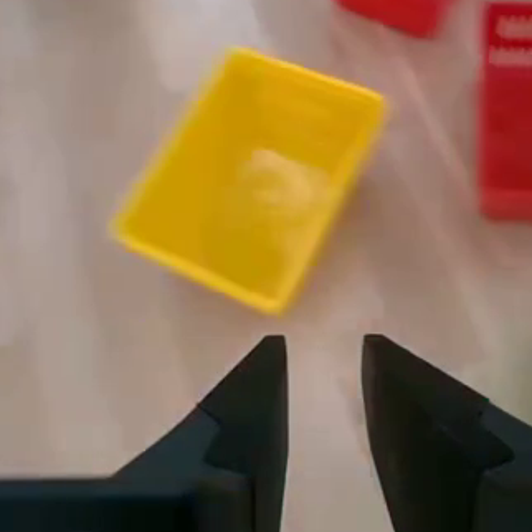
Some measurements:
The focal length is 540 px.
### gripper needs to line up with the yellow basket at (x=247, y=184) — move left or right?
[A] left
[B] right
[A]

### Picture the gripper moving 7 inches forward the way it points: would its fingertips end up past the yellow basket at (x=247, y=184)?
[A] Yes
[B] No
[B]

